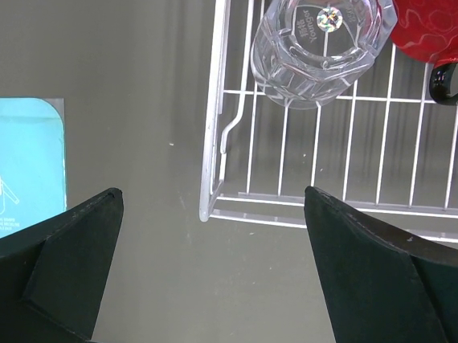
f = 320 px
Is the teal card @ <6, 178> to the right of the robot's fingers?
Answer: No.
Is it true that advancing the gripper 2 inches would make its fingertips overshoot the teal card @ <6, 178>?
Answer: No.
